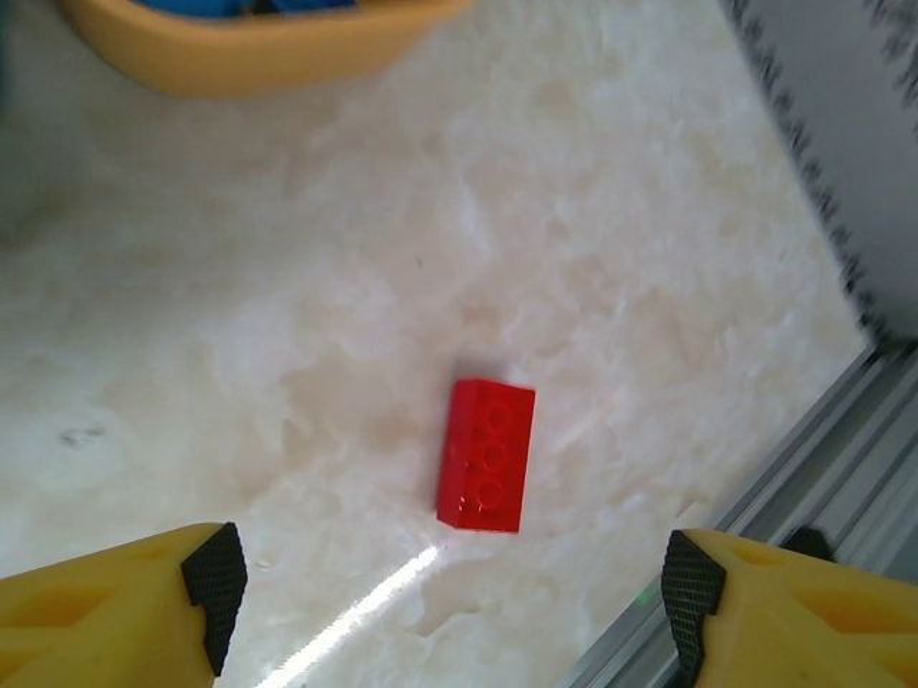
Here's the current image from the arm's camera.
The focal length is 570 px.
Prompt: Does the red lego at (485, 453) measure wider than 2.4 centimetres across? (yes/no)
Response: Yes

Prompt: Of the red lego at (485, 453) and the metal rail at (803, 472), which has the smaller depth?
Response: The red lego

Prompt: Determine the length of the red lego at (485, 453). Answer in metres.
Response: 0.064 metres

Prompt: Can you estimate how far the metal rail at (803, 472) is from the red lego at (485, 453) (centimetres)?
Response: 25.1 centimetres

